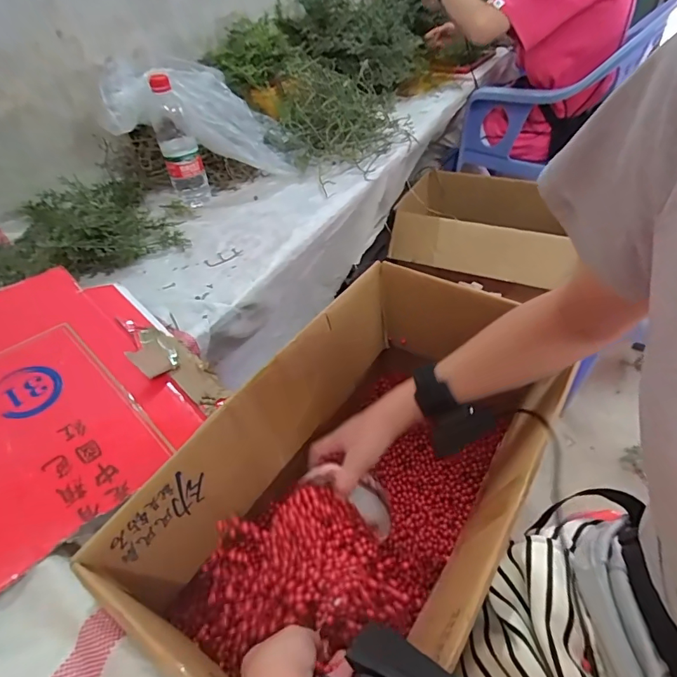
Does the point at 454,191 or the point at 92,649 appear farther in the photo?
the point at 454,191

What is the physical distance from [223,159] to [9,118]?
35.4 cm

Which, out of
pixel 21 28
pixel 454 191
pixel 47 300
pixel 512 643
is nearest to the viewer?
pixel 512 643

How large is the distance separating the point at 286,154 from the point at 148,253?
368mm

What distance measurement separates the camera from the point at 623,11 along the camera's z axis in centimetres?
109.9

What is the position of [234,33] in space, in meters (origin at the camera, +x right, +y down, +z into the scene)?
(-0.232, -0.680, 0.992)

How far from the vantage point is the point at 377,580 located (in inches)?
15.91

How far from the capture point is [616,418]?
3.591 ft

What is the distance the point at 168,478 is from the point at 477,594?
25.7 centimetres

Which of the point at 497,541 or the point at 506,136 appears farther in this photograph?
the point at 506,136

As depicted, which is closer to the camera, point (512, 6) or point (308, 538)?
point (308, 538)

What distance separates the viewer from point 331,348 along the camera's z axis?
1.777ft

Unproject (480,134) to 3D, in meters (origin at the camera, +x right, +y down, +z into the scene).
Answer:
(0.428, -0.613, 1.338)

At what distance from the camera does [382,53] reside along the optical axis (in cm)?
112.3

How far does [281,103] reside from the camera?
3.206ft

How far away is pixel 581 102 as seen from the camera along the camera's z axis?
1.200 metres

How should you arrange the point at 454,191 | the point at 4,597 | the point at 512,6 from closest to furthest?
the point at 4,597 → the point at 512,6 → the point at 454,191

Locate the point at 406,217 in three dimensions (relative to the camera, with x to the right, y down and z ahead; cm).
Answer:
(17.8, -31.9, 117.1)

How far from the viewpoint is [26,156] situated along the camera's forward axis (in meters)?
0.781

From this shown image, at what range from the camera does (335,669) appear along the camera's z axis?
33.8 cm

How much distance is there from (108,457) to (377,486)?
0.893 ft

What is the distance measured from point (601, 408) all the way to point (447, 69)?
1.013m

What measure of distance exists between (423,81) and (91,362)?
1.084 metres
